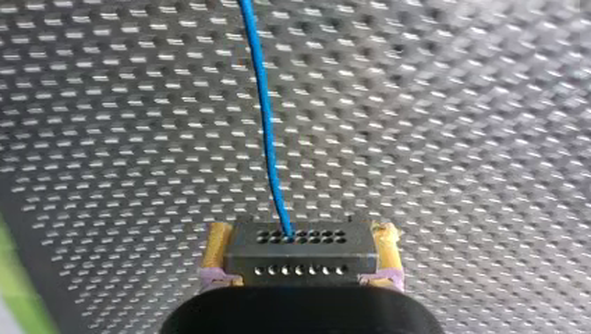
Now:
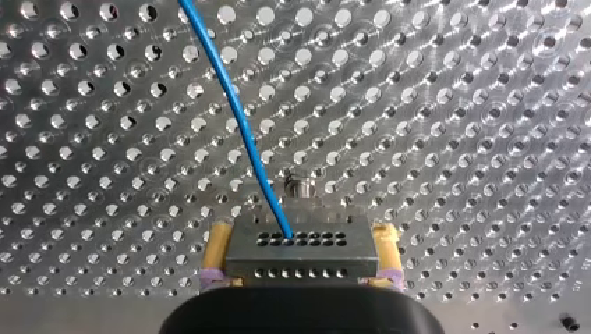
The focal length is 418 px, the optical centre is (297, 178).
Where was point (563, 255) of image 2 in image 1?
out of view
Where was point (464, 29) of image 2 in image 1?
out of view
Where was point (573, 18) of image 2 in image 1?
out of view
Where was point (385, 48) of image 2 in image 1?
out of view
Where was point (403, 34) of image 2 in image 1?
out of view
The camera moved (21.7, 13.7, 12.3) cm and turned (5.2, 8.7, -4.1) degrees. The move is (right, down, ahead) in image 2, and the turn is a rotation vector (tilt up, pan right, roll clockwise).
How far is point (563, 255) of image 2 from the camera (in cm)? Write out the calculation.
In image 1: out of view, so can't triangulate
Depth by eye ≈ 28.9 cm
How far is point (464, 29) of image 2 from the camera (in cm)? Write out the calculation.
In image 1: out of view, so can't triangulate
Depth by eye ≈ 21.9 cm
